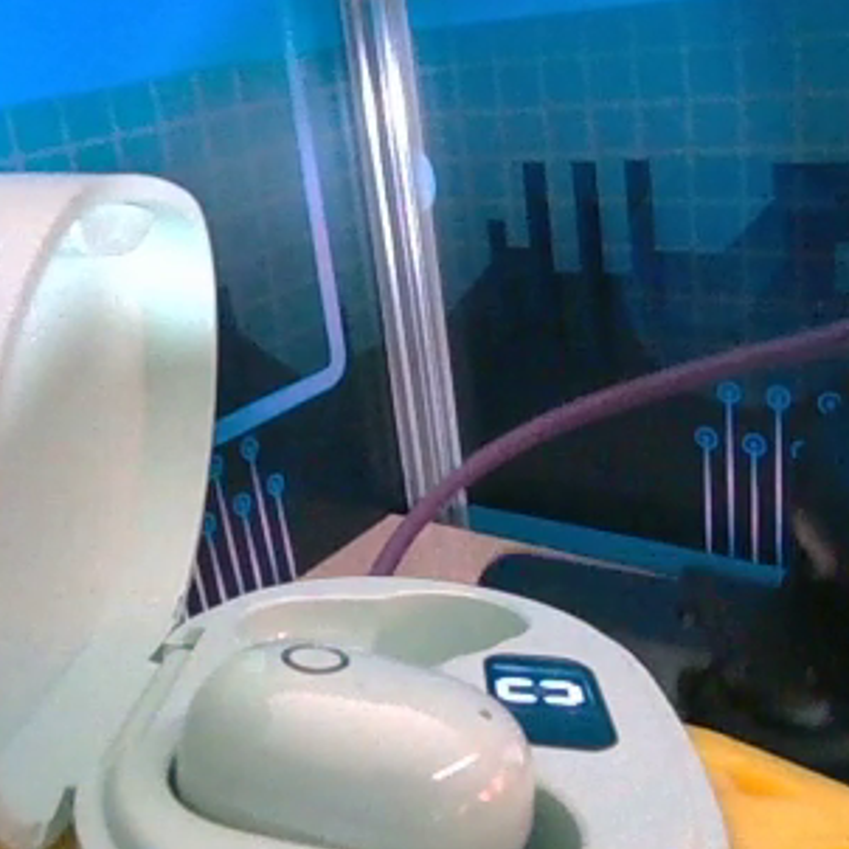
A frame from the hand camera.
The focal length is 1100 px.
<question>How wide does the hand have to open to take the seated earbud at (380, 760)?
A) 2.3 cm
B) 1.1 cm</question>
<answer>B</answer>
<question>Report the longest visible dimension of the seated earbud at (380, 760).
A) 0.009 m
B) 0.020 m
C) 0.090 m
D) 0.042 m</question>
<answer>B</answer>
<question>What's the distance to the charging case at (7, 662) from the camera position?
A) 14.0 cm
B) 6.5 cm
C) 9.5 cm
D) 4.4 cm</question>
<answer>B</answer>
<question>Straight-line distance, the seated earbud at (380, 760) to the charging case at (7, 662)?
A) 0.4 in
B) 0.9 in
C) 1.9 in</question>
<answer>B</answer>
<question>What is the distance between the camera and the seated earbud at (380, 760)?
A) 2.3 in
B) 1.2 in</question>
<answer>A</answer>
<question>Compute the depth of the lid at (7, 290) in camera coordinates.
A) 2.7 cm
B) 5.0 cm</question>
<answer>B</answer>
